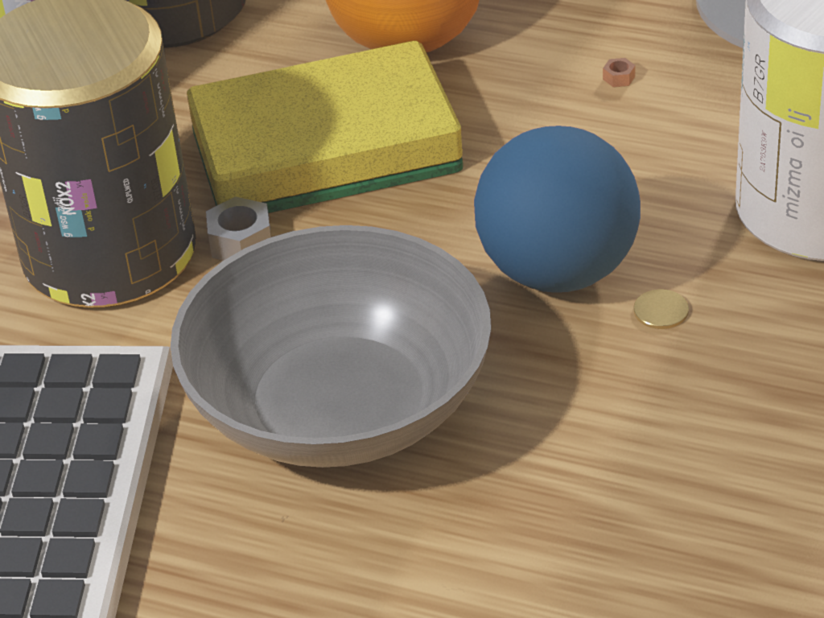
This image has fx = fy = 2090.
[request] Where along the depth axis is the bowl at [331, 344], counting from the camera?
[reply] 0.827 metres
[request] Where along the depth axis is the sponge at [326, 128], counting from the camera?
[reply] 0.897 metres
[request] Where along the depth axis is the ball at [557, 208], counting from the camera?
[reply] 0.801 metres
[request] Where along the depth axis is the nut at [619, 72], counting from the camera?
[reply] 0.944 metres
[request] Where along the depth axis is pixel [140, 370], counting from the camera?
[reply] 0.808 metres
